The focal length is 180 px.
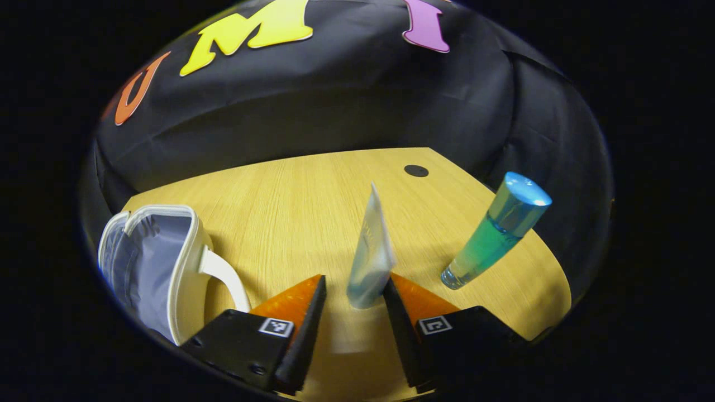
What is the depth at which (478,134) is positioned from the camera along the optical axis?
1.495 feet

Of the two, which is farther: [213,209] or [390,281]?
[213,209]

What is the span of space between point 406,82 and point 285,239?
46.0cm

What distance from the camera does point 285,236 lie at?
22.0cm

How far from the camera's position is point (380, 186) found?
0.318 m

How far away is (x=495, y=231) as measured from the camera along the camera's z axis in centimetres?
9.7

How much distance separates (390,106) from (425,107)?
104 millimetres

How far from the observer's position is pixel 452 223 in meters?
0.248

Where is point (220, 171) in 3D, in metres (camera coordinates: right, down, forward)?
(-0.357, -0.094, 0.358)

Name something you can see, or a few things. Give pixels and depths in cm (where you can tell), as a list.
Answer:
- open suitcase (154, 262)
- pale blue tube (370, 258)
- blue-green bottle (492, 231): 9.9 cm
- table (290, 201): 27.9 cm

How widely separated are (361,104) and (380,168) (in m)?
0.180

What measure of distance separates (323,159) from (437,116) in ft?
1.127

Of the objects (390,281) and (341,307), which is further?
(341,307)

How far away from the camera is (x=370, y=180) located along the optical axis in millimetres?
335

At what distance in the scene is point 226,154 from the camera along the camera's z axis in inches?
13.30

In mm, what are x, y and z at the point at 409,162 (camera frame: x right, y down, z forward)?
(129, -114, 408)

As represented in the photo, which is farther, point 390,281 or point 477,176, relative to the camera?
point 477,176

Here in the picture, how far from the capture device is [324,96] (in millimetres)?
318
